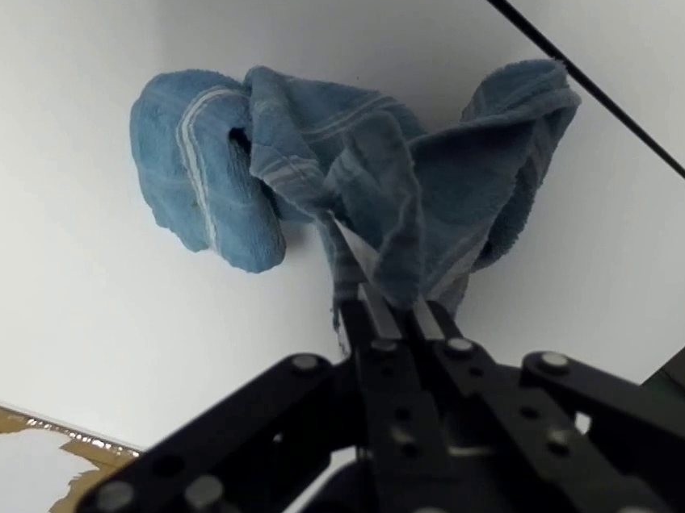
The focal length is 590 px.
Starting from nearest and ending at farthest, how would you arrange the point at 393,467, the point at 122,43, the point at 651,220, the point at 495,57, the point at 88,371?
the point at 393,467 → the point at 122,43 → the point at 495,57 → the point at 88,371 → the point at 651,220

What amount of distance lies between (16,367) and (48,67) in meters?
0.248

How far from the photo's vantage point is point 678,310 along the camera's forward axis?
2.013 feet

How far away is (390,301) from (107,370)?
0.396 m

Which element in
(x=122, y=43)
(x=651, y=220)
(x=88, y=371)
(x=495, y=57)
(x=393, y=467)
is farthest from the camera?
(x=651, y=220)

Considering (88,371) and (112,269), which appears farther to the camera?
(88,371)

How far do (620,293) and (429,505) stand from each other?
560 mm

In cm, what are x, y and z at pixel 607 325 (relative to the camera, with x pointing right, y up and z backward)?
(25.5, -6.7, -59.8)

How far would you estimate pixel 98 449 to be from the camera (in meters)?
0.523

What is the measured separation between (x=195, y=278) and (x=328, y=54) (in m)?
0.196

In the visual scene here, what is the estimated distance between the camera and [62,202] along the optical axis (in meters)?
0.402

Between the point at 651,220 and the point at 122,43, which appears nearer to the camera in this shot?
the point at 122,43

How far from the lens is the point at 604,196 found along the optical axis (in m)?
0.517

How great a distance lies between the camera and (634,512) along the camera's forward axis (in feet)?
0.263

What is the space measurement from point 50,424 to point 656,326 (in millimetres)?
583

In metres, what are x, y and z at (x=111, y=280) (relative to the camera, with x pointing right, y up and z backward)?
(-0.178, -0.018, -0.441)

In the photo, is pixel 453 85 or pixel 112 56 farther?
pixel 453 85

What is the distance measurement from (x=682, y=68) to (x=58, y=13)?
446mm

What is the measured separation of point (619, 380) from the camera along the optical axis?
0.122 m

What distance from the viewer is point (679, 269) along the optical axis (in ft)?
1.914

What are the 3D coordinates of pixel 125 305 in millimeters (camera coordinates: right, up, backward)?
(-172, -39, -455)

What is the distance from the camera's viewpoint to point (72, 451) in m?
0.516

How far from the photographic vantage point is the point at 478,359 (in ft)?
0.423
